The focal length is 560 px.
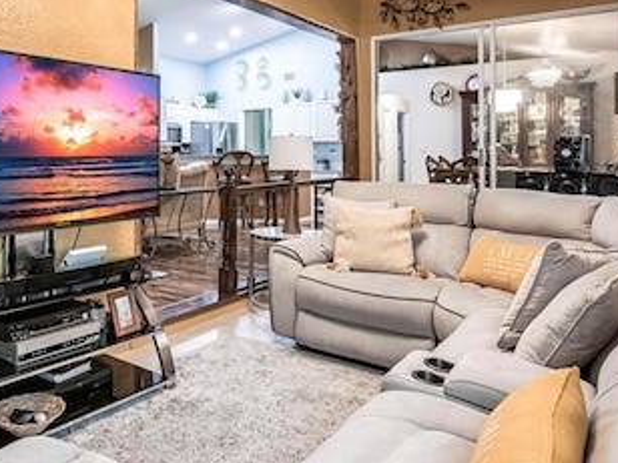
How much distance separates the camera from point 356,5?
18.4 ft

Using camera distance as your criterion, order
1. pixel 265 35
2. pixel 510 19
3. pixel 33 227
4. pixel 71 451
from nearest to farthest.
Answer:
pixel 71 451 → pixel 33 227 → pixel 510 19 → pixel 265 35

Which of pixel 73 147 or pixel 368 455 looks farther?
pixel 73 147

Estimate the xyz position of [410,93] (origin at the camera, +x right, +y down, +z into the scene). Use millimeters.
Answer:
(982, -1433, 5850)

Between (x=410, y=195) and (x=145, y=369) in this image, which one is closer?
(x=145, y=369)

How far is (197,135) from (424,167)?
5.16m

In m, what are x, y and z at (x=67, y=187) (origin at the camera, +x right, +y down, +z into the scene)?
(-1.10, -0.19, 2.36)

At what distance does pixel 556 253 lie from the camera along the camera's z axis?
7.74 feet

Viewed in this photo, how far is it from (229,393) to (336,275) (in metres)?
0.92

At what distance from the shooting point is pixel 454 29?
5.41m

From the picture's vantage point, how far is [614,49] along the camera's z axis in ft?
16.8

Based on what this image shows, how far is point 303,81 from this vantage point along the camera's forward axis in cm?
1007

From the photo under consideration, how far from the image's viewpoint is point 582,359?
2.02 m

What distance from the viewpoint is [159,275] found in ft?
9.39

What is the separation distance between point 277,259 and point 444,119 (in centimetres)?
314

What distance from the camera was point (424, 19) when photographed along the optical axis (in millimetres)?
5493

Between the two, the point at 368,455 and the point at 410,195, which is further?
the point at 410,195

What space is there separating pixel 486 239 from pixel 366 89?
2.82 m

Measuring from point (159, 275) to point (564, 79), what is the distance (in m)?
4.20

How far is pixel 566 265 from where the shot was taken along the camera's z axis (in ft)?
7.63

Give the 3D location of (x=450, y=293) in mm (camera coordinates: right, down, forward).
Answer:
(672, 288, 3092)

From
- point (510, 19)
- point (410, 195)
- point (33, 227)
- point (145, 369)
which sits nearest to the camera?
point (33, 227)

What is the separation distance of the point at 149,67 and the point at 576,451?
27.0 ft
